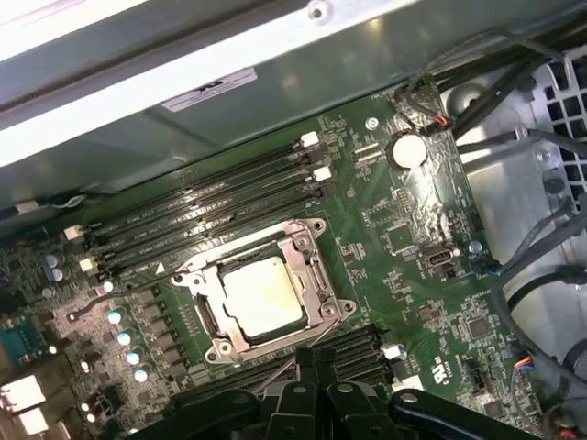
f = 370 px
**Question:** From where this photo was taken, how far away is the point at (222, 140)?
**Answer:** The depth is 0.196 m.

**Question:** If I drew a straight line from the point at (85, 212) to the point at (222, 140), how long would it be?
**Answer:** I'd say 0.102 m.

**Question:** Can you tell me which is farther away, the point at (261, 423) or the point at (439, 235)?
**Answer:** The point at (439, 235) is further.

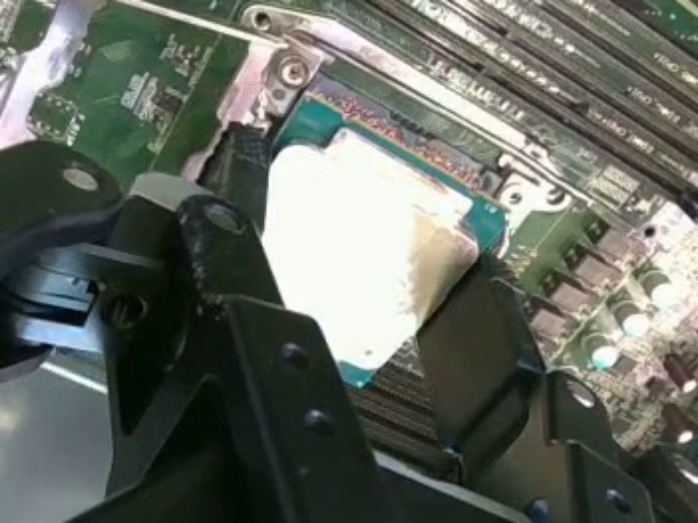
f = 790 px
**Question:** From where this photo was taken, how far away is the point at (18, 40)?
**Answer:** The depth is 0.193 m.

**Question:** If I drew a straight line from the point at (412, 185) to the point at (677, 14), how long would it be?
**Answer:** I'd say 0.080 m.

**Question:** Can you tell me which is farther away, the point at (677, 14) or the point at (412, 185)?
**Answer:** The point at (677, 14) is further.

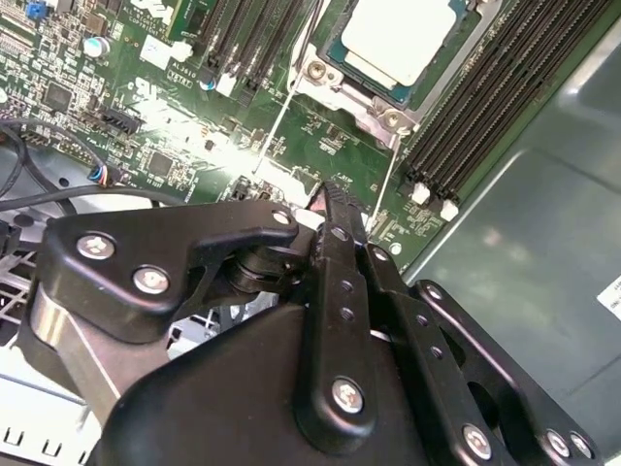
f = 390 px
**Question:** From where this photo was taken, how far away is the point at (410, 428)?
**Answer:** The depth is 0.070 m.

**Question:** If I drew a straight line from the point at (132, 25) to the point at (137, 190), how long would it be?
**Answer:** I'd say 0.082 m.

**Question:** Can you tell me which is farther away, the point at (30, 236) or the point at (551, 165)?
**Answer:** The point at (30, 236) is further.

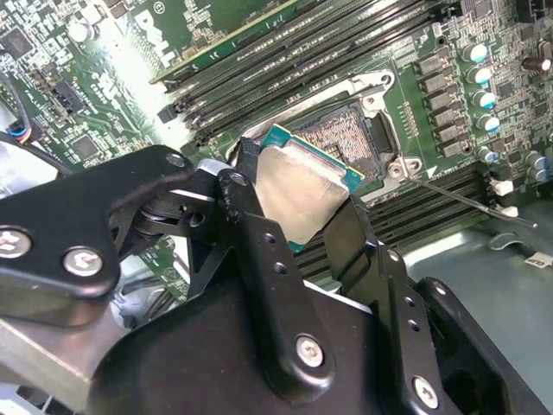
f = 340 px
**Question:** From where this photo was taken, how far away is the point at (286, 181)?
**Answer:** The depth is 0.141 m.

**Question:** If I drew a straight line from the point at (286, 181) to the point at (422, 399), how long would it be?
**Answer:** I'd say 0.093 m.

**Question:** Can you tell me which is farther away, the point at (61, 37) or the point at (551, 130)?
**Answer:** The point at (551, 130) is further.

